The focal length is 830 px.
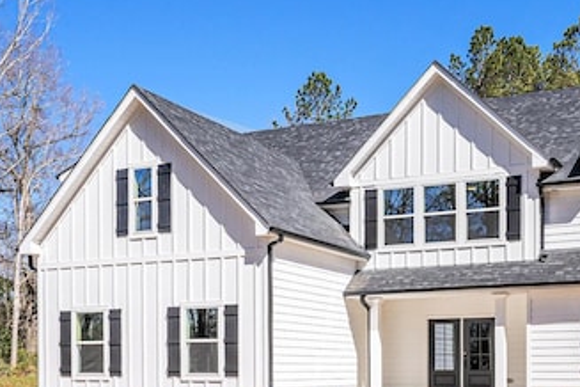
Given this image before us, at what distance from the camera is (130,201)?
19847 millimetres

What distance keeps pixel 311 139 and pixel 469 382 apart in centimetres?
903

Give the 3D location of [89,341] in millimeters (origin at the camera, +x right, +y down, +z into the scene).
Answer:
(-4648, 3484, 19914)

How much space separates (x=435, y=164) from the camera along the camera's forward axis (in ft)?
64.6

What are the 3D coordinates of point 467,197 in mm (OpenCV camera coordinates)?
(4199, 92, 19319)

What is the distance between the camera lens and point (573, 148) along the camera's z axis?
762 inches

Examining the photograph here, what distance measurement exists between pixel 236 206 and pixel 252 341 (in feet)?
9.61

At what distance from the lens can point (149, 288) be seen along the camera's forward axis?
1918 centimetres

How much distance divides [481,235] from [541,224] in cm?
147

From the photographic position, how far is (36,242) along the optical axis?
21026mm

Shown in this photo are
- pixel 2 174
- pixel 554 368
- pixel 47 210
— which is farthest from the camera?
pixel 2 174

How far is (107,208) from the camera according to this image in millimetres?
20245

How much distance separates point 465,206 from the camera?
19.3 meters

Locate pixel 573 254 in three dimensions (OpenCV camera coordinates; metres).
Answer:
(6.38, 1.36, 17.99)

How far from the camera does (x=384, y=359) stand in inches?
824

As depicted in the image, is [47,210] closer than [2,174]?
Yes

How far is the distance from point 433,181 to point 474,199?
42.2 inches

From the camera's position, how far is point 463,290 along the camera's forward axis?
18.1 m

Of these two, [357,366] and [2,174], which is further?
[2,174]

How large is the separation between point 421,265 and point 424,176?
215 cm

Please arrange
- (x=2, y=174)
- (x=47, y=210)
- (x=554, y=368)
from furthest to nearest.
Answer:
(x=2, y=174)
(x=47, y=210)
(x=554, y=368)

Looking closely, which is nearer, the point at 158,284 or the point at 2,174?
the point at 158,284

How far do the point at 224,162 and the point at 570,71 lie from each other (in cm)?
2694
